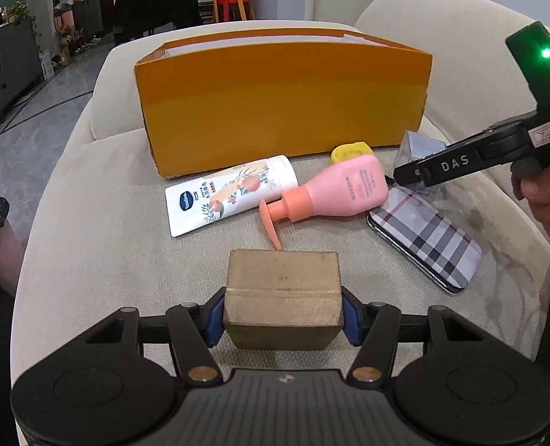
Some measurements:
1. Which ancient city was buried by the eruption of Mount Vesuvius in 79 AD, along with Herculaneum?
Pompeii was buried by that eruption.
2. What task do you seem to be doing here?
I seem to be picking up small items, probably to put them in the large open box.
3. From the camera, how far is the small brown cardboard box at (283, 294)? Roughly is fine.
12 cm
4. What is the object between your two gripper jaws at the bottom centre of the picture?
It is a small brown box that looks like cardboard.
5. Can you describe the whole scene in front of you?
I see a pale surface with several small items on it, including a white tube, a pink object and a little brown box near my jaws. A large orange-brown open box stands behind them. Another black gripper reaches in from the right.
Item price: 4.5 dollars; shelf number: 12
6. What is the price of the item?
The item's price is 4.5 dollars.
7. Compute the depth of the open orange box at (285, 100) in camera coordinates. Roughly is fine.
23 cm
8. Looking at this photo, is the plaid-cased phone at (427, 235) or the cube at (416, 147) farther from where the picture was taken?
the cube
